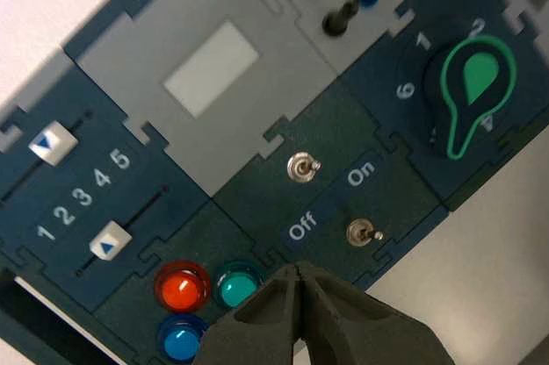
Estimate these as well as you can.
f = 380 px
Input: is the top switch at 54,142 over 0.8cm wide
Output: Yep
